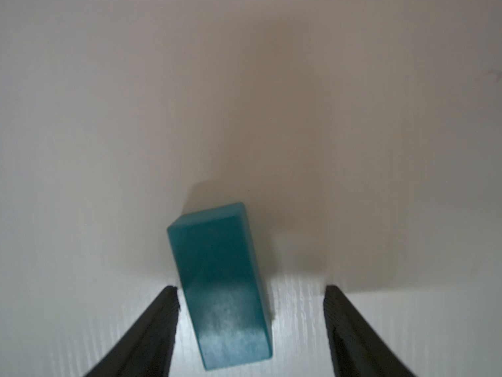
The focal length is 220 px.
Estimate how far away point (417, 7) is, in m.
0.092
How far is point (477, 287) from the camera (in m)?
0.106
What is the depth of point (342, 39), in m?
0.094
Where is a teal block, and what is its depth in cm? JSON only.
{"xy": [210, 237], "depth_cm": 8.3}
